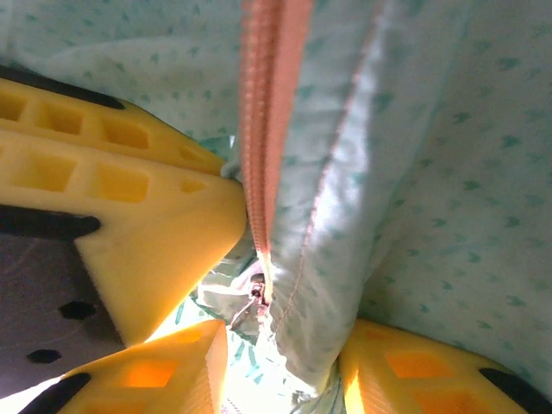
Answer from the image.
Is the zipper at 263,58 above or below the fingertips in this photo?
above
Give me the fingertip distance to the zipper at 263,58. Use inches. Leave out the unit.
2.8
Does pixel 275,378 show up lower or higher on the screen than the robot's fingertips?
lower
